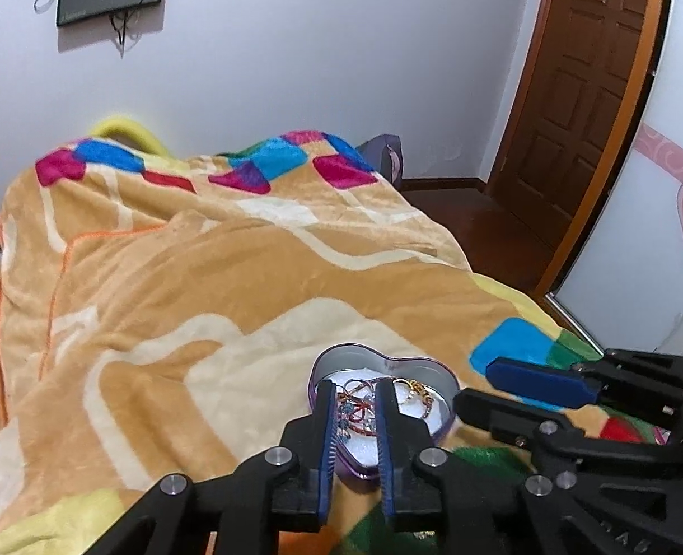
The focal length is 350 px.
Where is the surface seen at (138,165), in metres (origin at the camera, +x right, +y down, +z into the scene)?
(-0.373, -0.211, 0.530)

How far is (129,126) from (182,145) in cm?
24.9

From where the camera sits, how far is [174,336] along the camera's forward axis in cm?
24.9

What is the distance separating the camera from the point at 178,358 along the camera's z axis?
23.8 cm

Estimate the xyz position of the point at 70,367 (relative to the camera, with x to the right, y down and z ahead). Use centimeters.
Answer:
(-23.0, 6.9, 21.6)

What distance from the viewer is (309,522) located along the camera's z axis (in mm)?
62

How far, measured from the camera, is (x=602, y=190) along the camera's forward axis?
0.860 m

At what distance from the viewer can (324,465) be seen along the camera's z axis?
7.4 centimetres

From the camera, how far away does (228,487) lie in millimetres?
63

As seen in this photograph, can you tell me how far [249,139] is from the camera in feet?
4.411

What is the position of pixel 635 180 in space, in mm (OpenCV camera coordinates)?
(930, -337, 768)

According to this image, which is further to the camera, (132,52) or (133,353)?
(132,52)

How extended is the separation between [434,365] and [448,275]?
0.153 meters

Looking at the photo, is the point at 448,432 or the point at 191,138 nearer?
the point at 448,432

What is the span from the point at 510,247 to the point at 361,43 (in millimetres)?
1254

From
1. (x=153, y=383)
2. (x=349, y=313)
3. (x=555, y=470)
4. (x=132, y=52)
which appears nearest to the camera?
(x=555, y=470)

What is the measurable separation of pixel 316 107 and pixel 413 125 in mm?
568

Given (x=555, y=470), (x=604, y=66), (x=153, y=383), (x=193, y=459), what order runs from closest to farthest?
(x=555, y=470) → (x=193, y=459) → (x=153, y=383) → (x=604, y=66)

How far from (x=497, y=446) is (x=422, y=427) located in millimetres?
156

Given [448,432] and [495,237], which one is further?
[495,237]

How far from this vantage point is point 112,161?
19.05 inches

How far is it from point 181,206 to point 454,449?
0.463 metres

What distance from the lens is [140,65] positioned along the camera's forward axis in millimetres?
925
